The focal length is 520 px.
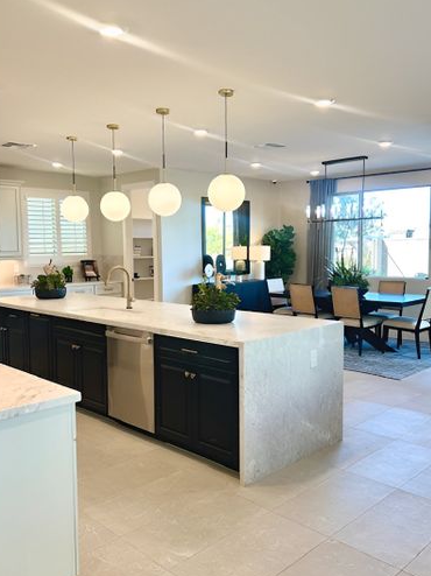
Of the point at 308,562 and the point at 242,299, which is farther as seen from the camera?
the point at 242,299

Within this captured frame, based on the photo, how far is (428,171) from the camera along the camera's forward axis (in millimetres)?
7944

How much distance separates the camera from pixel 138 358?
3.89 meters

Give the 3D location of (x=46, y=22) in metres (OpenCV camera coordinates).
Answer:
(-0.93, -1.45, 2.80)

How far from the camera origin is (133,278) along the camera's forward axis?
28.5 feet

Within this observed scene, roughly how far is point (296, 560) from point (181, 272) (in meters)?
6.01

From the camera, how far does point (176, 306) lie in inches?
192

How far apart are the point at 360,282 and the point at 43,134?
14.7 feet

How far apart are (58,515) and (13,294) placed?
19.6 ft

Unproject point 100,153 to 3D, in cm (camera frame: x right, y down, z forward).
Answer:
(-149, -175, 668)

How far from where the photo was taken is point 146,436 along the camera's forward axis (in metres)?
4.00

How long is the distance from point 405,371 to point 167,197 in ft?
11.3

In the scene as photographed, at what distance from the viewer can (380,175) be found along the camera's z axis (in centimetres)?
846

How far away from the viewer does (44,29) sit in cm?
289

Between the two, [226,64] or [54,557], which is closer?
[54,557]

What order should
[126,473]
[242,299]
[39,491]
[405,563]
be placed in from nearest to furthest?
[39,491] → [405,563] → [126,473] → [242,299]

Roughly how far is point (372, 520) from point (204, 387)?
125 centimetres

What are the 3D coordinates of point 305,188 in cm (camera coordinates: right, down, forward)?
(166, -184, 952)

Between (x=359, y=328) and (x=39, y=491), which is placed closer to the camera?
(x=39, y=491)

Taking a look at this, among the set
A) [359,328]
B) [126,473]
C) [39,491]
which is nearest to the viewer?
[39,491]

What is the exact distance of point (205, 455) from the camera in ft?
11.4

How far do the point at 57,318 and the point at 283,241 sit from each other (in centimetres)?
553

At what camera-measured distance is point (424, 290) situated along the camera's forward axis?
812 centimetres
